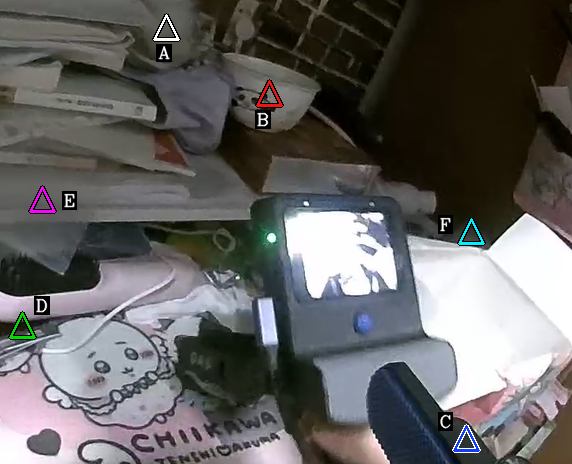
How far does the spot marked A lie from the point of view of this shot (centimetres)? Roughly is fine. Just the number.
49
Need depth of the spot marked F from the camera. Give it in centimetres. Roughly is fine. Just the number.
79
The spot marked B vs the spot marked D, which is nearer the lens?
spot marked D
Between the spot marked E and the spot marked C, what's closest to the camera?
spot marked C
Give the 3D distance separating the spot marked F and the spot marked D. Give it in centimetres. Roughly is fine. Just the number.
70
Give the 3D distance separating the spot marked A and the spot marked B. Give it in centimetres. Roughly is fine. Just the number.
14
